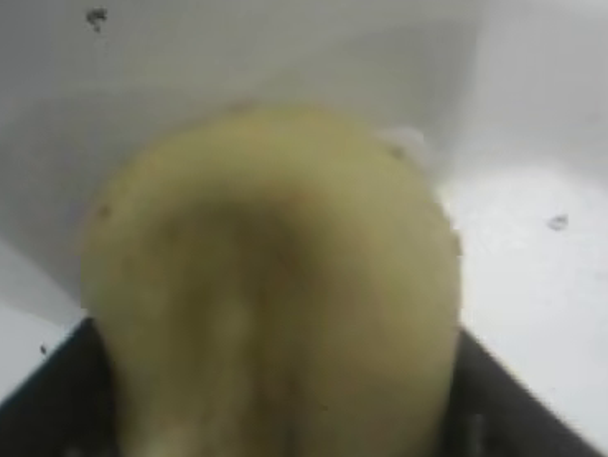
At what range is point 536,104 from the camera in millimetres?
117

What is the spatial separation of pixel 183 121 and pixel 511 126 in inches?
1.80

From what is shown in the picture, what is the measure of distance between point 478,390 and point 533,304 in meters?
0.025

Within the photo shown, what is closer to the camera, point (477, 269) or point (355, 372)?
point (355, 372)

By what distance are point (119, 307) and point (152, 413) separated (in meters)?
0.013

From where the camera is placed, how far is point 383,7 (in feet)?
0.363

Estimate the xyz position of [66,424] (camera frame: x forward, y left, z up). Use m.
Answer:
(0.101, 0.028, -0.023)

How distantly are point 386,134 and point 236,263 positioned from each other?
1.26 inches

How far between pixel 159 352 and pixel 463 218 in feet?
0.159

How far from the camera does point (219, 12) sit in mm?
110

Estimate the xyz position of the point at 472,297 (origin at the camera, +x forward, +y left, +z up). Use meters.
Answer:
(0.129, -0.025, -0.010)

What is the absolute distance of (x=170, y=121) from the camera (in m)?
0.116

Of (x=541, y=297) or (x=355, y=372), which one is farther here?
(x=541, y=297)

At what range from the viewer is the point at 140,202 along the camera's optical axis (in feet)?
0.339

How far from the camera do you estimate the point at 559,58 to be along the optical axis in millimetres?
115

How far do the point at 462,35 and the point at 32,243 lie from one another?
0.223ft

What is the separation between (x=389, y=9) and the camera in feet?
0.364

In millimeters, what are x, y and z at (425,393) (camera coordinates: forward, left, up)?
(105, -15, -20)

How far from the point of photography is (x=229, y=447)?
0.339 feet

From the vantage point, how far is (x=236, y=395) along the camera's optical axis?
10.1cm
